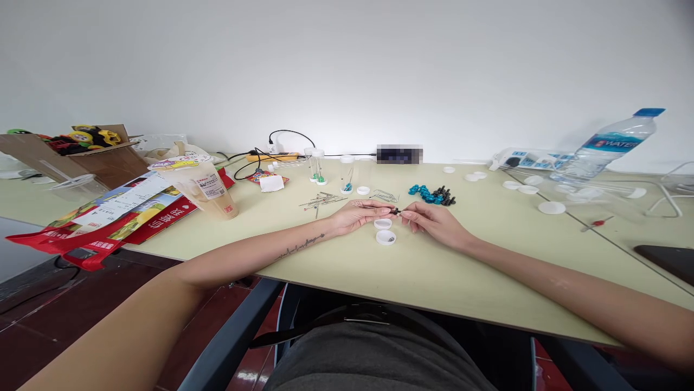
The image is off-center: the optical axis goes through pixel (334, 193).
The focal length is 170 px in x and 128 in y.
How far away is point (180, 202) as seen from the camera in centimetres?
42.5

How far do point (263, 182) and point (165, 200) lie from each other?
225mm

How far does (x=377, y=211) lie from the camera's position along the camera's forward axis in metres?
0.317

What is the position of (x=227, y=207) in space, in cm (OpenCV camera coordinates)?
(-23.2, 4.1, 37.1)

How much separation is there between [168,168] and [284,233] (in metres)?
0.227

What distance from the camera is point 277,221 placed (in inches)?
15.02

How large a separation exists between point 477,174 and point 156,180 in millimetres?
880

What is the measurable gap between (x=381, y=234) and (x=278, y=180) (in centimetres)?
37.7

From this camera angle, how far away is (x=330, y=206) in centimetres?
42.3

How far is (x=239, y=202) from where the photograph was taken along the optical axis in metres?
0.452

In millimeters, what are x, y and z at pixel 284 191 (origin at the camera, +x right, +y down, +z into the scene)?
(-144, -8, 488)

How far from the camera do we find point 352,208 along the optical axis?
0.322 metres

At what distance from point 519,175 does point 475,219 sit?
0.363m

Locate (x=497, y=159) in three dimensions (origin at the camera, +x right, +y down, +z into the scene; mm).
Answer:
(542, -153, 573)

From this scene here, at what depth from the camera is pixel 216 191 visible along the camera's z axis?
33.3 centimetres

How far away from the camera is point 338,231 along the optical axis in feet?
1.031

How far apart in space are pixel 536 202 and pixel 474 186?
0.416ft

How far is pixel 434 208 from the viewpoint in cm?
29.0
